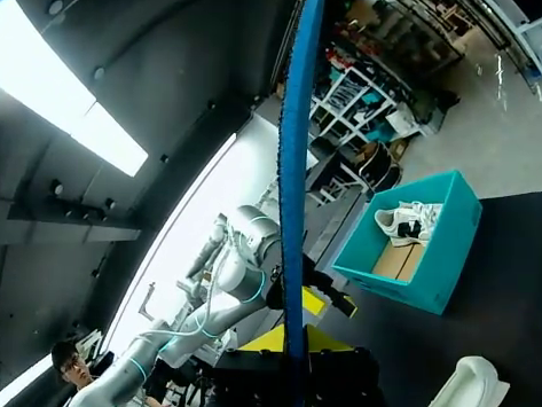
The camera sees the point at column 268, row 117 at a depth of 5091 millimetres.
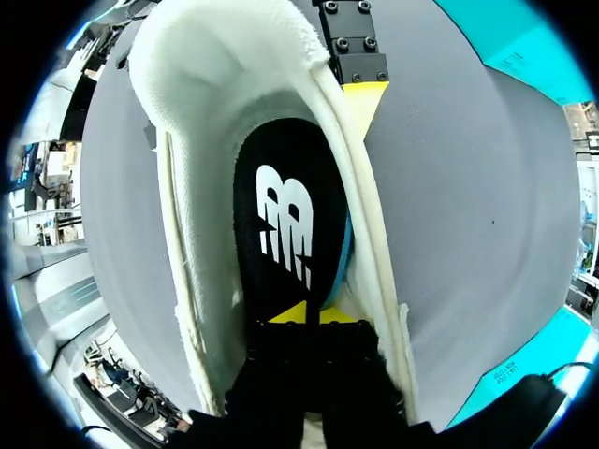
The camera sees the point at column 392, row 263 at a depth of 133 millimetres.
